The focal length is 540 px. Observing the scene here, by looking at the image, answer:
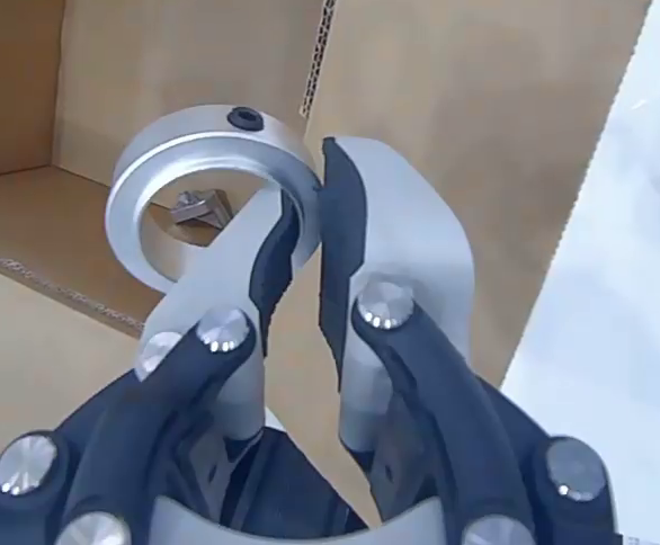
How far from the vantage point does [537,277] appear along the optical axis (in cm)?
16.1

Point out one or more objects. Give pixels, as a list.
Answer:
- metal collar ring [205,134]

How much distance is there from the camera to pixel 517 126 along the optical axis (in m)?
0.16

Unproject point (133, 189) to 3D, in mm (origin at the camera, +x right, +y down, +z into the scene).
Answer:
(-47, -18, 123)

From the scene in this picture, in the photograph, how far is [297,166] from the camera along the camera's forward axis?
0.410ft

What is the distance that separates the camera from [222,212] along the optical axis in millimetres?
432

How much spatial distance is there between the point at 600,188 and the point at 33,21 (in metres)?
0.45

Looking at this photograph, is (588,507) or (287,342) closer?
(588,507)

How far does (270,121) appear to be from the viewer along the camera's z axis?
128mm

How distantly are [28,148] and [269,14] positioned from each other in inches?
9.85

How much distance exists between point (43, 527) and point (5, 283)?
12.31 inches

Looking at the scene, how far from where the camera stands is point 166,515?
66 mm

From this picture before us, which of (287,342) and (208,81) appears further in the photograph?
(208,81)

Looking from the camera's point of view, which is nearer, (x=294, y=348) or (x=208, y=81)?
(x=294, y=348)

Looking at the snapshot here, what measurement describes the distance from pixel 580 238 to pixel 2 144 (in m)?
0.46

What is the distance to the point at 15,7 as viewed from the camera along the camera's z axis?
1.268 ft

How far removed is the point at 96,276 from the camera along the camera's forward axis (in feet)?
1.14

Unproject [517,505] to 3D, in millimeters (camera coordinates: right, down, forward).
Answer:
(21, 27, 66)
